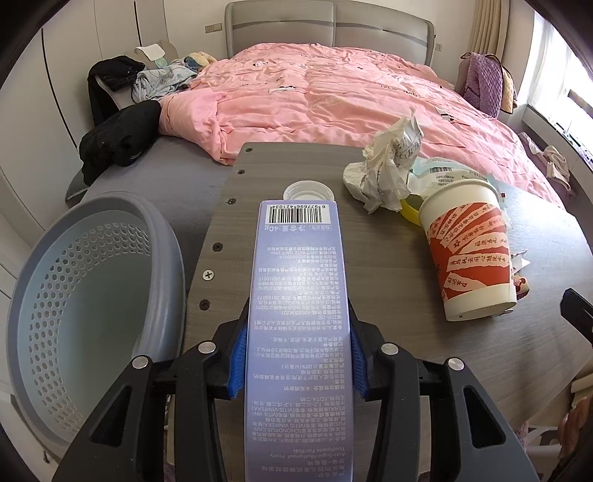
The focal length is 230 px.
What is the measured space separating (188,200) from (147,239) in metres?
0.210

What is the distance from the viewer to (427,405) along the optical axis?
0.321ft

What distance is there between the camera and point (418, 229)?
0.175 meters

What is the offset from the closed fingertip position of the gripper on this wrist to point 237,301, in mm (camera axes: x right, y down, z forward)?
(-39, -4, 11)

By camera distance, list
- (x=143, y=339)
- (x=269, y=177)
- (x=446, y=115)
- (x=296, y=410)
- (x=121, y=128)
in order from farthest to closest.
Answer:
(x=446, y=115) > (x=121, y=128) > (x=269, y=177) > (x=143, y=339) > (x=296, y=410)

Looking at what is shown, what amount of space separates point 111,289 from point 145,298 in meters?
0.058

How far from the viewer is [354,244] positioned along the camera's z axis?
0.547 ft

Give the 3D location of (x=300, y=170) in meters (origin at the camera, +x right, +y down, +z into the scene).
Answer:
(0.002, -0.081, 0.214)

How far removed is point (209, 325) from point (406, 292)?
0.437ft

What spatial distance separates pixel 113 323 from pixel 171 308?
0.279m

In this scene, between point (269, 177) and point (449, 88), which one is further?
point (449, 88)

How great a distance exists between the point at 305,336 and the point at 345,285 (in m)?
0.029

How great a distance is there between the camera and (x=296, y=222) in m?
0.118

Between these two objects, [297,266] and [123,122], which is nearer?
[297,266]

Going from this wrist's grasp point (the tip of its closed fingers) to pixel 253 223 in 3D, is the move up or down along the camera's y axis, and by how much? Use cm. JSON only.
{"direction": "up", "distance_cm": 5.8}

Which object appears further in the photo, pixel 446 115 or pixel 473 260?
pixel 446 115

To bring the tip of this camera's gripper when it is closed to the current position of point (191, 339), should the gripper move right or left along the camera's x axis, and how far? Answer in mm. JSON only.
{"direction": "left", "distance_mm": 67}

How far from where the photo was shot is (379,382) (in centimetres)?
6.4

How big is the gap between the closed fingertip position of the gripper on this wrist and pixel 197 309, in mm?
66

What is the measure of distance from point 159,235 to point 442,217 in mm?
192

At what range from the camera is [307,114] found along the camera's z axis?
517mm

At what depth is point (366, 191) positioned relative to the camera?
0.550 ft

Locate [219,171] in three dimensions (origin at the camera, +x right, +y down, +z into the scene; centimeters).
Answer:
(-15.8, -16.6, 42.3)

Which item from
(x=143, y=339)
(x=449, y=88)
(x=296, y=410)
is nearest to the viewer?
(x=296, y=410)

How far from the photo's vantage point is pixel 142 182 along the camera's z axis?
42.7 centimetres

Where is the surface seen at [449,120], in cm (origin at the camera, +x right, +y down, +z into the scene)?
(52.0, -45.3, 55.2)

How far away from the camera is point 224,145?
426 millimetres
